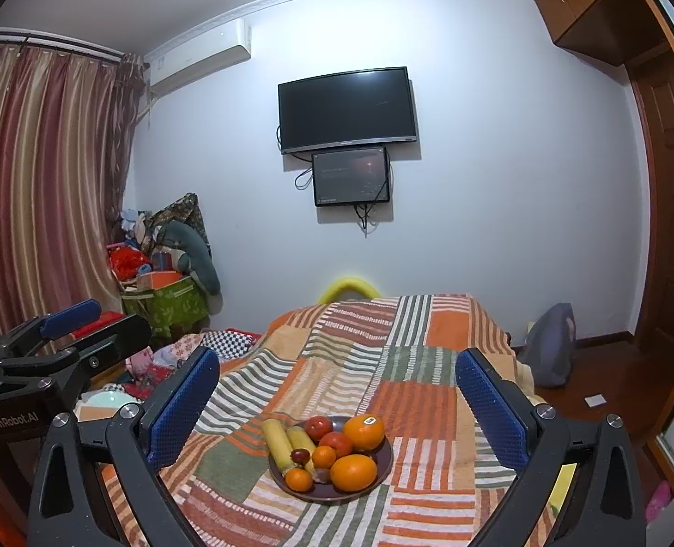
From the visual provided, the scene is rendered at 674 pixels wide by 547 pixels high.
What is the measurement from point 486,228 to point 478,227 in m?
0.046

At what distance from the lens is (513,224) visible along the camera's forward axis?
1.321m

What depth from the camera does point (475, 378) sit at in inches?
3.67

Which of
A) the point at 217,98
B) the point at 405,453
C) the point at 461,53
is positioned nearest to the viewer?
the point at 405,453

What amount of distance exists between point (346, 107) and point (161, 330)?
63.05 inches

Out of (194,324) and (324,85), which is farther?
(194,324)

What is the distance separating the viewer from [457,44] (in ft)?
3.684

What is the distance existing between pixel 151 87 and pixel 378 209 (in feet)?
6.217

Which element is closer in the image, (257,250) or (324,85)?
(324,85)

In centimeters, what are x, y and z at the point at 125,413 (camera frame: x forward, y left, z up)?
(6.2, 6.5, -4.3)

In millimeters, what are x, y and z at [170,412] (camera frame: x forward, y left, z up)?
(72, 53, -44)

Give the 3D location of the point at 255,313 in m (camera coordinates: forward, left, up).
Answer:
(1.784, 0.524, -0.256)

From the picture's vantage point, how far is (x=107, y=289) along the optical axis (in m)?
1.370

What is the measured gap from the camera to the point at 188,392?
0.277 ft

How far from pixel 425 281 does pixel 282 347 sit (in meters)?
1.022

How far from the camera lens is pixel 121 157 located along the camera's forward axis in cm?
155.9

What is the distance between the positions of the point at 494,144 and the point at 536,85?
1.759ft

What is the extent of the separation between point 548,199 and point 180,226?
2191 mm

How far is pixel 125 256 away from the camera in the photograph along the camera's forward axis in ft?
4.792

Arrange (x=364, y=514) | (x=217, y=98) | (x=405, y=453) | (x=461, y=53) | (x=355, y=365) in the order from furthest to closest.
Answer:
1. (x=217, y=98)
2. (x=461, y=53)
3. (x=355, y=365)
4. (x=405, y=453)
5. (x=364, y=514)

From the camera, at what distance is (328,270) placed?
1612mm

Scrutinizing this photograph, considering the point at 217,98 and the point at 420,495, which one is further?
the point at 217,98

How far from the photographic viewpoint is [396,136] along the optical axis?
1.298 metres
